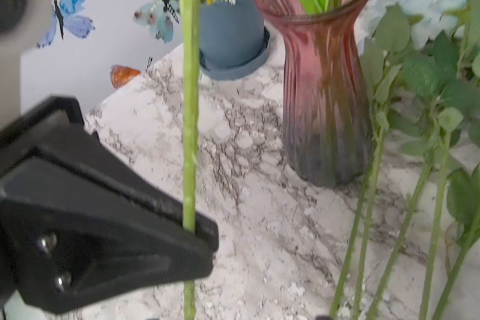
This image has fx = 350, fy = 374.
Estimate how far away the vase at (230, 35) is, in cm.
54.1
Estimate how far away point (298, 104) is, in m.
0.343
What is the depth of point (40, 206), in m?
0.117
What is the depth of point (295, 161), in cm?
40.3
